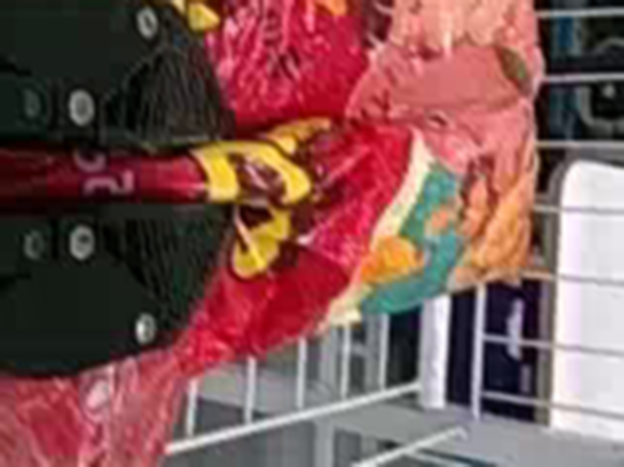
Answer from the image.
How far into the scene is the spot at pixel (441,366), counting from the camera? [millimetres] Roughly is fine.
375 mm.
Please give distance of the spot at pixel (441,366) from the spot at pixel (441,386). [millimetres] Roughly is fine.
8 mm.
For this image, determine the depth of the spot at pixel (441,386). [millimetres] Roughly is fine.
374 mm.
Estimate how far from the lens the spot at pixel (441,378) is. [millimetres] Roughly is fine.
374 mm.
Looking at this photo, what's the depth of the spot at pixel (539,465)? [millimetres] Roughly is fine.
329 mm.
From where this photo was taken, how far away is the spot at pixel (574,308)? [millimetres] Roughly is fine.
780 mm.
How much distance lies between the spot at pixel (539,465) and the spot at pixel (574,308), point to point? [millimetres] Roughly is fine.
478 mm.
